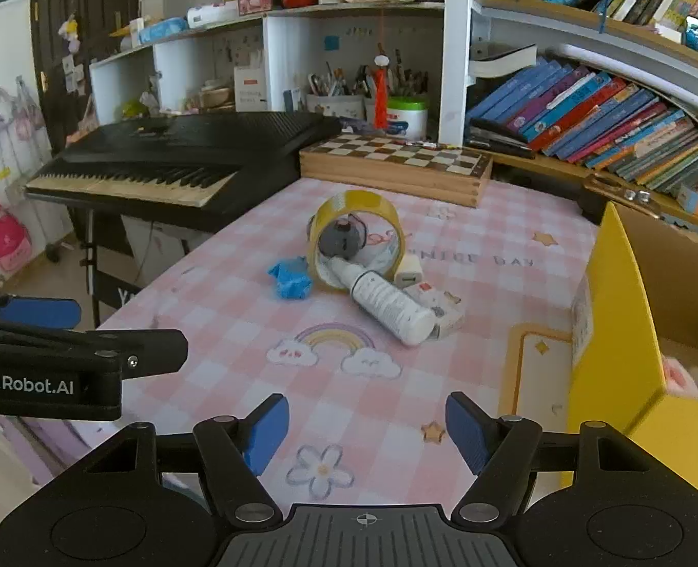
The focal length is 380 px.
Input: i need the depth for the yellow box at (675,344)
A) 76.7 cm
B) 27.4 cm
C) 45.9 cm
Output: B) 27.4 cm
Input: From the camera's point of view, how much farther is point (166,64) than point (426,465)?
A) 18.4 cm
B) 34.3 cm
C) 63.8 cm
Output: C) 63.8 cm
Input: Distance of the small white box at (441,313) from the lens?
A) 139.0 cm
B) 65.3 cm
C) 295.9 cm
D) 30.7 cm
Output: D) 30.7 cm
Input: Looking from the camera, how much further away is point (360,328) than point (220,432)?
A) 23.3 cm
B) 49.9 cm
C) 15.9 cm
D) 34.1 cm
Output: A) 23.3 cm
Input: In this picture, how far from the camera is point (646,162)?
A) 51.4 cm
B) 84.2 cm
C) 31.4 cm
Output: A) 51.4 cm
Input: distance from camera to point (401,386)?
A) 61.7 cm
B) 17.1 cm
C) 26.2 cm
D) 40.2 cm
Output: C) 26.2 cm
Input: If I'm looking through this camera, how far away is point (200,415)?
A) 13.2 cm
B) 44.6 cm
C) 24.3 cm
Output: C) 24.3 cm
